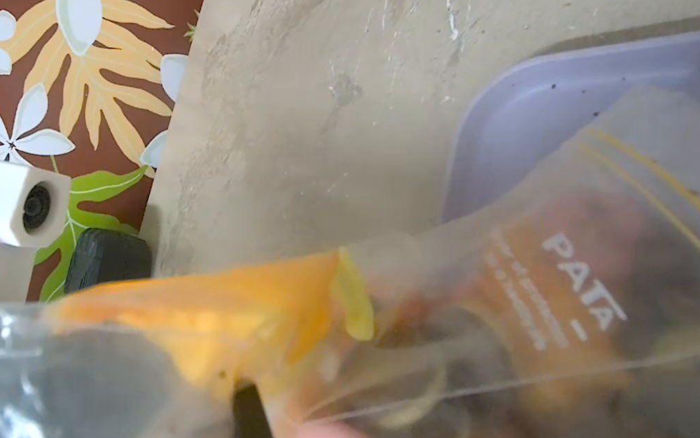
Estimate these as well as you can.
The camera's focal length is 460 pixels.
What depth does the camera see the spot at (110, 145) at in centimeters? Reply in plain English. The depth is 58.8 cm.
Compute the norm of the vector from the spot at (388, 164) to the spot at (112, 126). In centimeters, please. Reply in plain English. 47.3 cm or so.
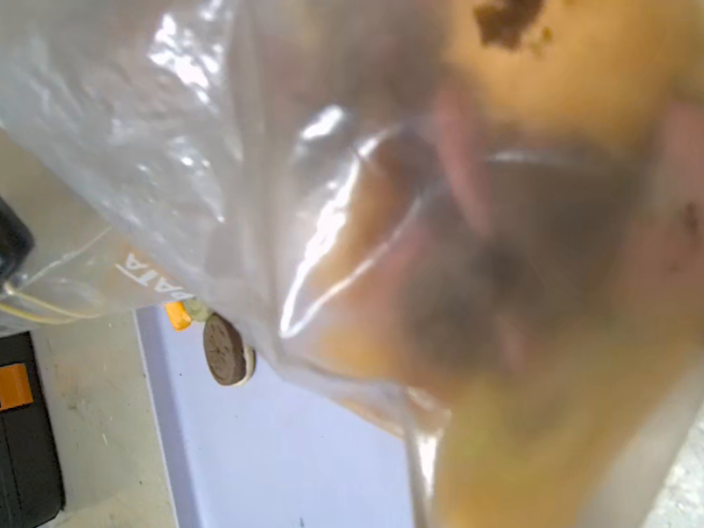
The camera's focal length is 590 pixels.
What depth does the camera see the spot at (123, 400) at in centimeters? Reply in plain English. The depth is 45.9 cm.
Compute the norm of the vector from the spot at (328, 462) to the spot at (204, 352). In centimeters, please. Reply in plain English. 8.6 cm or so.
